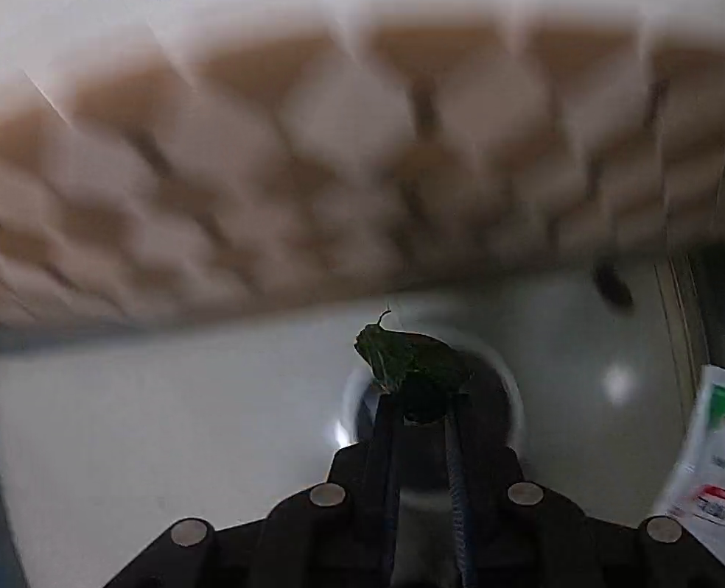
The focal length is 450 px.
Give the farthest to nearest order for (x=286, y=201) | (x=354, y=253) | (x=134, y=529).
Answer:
(x=134, y=529) > (x=354, y=253) > (x=286, y=201)

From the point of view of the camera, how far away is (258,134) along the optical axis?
191 millimetres

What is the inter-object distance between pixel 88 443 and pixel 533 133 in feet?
3.21

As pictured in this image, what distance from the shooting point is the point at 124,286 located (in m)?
0.33

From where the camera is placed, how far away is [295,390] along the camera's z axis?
0.81m

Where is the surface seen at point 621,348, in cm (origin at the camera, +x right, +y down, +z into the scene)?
(52.4, 11.5, 81.3)

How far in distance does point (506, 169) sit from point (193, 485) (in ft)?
2.64

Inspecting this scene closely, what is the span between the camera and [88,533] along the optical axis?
2.498ft

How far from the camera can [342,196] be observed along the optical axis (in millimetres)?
252

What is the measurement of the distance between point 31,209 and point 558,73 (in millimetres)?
281

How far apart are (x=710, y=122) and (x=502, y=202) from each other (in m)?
0.14

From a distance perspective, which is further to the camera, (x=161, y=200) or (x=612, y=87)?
(x=161, y=200)

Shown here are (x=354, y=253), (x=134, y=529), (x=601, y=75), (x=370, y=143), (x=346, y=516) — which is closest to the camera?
(x=346, y=516)

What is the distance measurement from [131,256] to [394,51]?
0.22 meters

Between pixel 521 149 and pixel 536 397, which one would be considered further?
pixel 536 397

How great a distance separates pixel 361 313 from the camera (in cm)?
83.1

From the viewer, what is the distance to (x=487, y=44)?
15.0 centimetres

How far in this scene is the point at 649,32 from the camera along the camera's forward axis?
138mm

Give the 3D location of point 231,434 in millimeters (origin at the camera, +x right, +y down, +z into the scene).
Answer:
(-247, 259, 794)

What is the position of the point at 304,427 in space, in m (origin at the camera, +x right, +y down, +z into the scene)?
(-0.108, 0.241, 0.794)

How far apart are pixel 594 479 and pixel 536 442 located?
0.16m

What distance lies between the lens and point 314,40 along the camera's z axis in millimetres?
145
